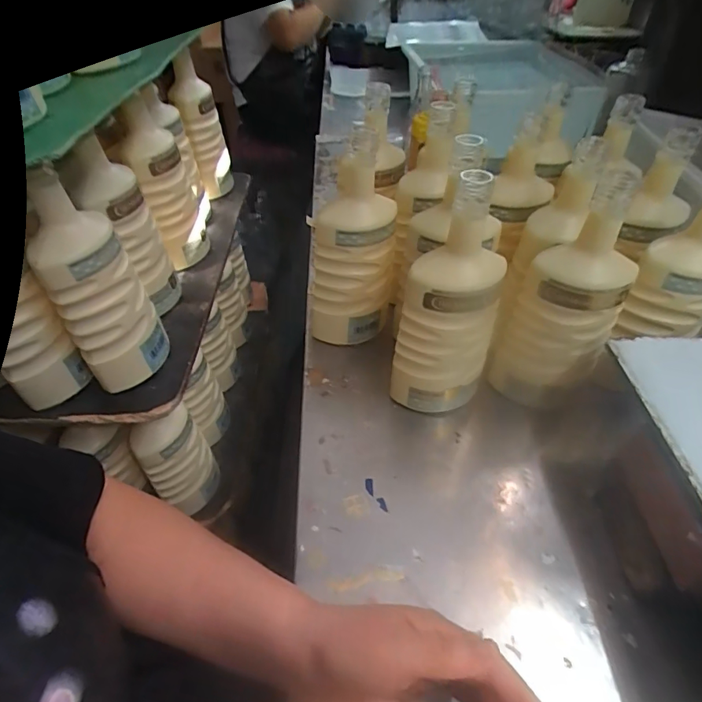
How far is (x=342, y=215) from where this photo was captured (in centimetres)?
46.9

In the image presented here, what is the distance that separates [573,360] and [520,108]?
58.1 cm

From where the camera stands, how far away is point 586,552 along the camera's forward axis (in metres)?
0.418

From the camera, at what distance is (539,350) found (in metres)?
0.485

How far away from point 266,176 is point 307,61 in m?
0.335

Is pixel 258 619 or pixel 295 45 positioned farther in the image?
pixel 295 45

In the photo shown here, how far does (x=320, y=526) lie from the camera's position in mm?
424

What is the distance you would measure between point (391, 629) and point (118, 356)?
373 mm

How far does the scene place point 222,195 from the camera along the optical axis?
773 millimetres

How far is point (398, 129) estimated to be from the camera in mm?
902

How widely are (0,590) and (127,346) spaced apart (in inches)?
11.53

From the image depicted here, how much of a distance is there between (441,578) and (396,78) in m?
0.981

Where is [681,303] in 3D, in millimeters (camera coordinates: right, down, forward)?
(333, -47, 461)

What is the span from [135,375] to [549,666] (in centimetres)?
47.2

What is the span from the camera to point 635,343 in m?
0.433

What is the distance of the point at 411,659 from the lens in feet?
0.836

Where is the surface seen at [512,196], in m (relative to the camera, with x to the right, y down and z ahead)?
(0.191, -0.182, 0.542)

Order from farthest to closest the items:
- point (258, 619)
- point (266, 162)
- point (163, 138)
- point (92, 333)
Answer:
1. point (266, 162)
2. point (163, 138)
3. point (92, 333)
4. point (258, 619)

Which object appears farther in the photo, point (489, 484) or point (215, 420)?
point (215, 420)

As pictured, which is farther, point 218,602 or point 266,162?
point 266,162

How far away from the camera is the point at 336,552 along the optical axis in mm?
409

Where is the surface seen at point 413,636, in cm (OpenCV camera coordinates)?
(3.6, 16.5, 26.5)

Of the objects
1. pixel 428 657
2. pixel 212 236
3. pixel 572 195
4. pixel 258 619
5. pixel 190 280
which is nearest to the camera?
pixel 428 657
